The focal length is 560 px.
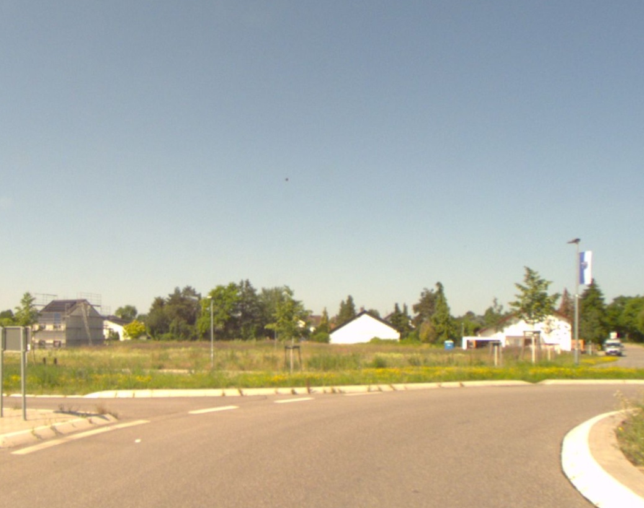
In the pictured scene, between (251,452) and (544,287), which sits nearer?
(251,452)

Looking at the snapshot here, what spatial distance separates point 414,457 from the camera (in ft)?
27.1

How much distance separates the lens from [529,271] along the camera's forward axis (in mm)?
27675

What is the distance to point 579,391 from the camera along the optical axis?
21.1 metres

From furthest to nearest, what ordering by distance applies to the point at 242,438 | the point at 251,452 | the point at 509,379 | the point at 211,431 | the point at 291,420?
the point at 509,379 > the point at 291,420 > the point at 211,431 > the point at 242,438 > the point at 251,452

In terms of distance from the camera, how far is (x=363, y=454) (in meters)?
8.23

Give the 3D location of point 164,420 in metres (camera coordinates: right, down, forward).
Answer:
(-3.20, 3.37, 10.80)

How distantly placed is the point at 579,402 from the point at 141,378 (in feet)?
41.2

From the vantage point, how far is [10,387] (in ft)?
52.1

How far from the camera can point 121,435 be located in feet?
29.7

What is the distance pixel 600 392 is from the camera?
21036mm

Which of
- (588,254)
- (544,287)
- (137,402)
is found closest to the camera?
(137,402)

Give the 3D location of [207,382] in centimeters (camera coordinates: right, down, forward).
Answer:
(-365, 401, 1726)

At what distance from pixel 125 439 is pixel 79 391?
26.8 feet

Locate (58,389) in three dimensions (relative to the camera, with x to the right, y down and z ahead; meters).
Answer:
(-7.75, 3.91, 14.99)

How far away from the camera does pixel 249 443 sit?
8.85 metres

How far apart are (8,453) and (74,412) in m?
5.19

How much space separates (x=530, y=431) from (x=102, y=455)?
7.78 metres

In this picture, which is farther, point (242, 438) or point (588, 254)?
point (588, 254)

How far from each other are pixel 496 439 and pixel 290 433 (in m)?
3.38

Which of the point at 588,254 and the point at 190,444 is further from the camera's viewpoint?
the point at 588,254

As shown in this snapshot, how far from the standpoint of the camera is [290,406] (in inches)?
570

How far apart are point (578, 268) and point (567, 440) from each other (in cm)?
2139
